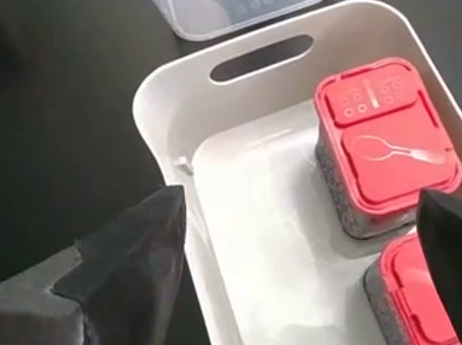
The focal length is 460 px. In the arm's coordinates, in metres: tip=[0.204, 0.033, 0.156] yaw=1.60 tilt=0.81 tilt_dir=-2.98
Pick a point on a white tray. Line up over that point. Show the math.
White tray: at (277, 266)
Spot straight below the gripper: (320, 285)
Offset right in the image ≈ -0.023 m
Offset up in the image ≈ 0.011 m
Image right, in the arm's axes = (cos(yaw), sin(yaw)) = (cos(1.60), sin(1.60)) = (-0.029, 1.000)
Image up, in the arm's axes = (-sin(yaw), cos(yaw)) = (-1.000, -0.029)
Move = offset right × image right + offset up × image up = -0.023 × (-0.029, 1.000) + 0.011 × (-1.000, -0.029) = (-0.010, -0.023) m
Target = tip + move = (0.204, 0.033) + (-0.010, -0.023) = (0.194, 0.010) m
Length of the move = √((-0.010)² + (-0.023)²) = 0.025 m
Lined up to begin with (within 0.02 m)? 0.025 ≥ 0.02, so no
